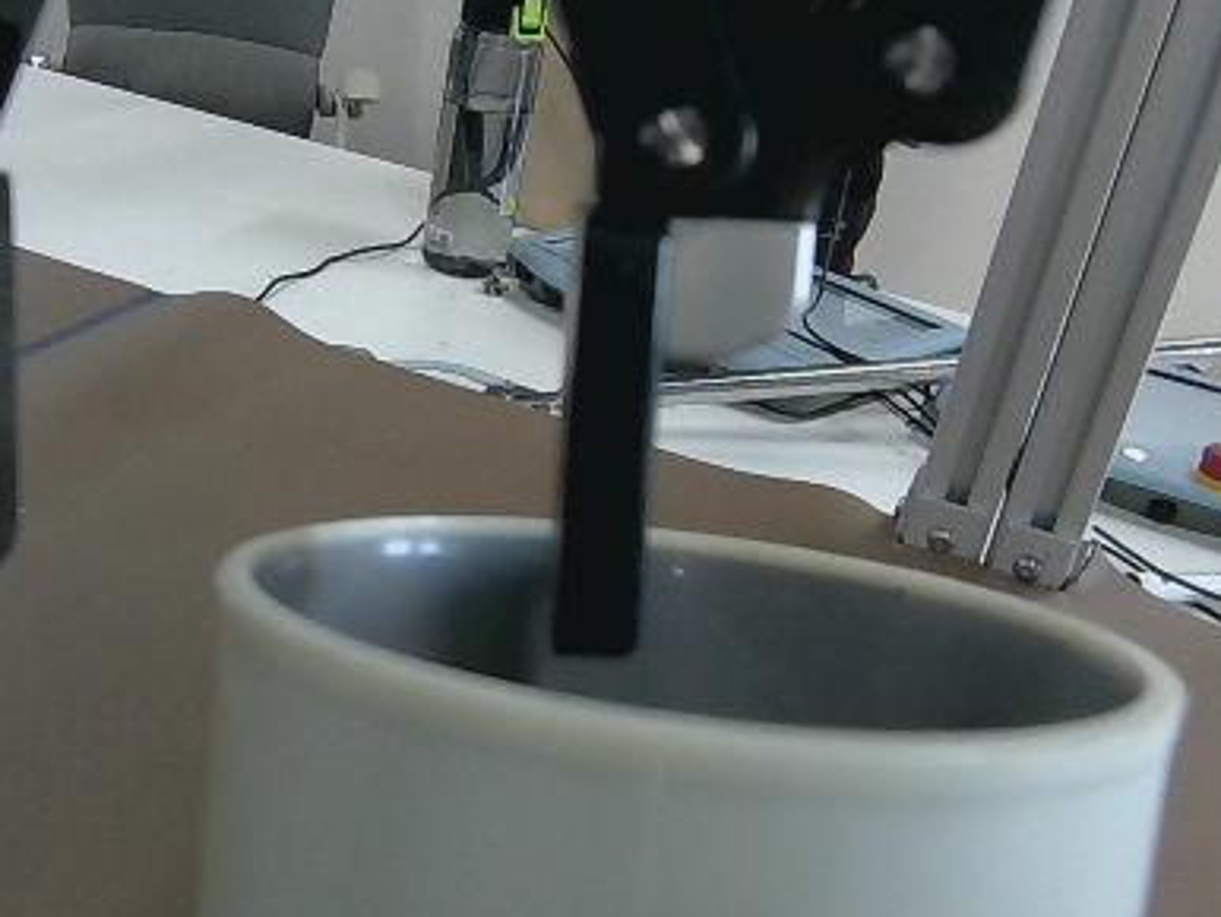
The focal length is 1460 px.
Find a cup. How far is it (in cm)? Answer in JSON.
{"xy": [754, 909], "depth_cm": 10.2}
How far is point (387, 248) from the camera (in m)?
1.18
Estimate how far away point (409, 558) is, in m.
0.16
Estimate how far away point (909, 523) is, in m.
0.57
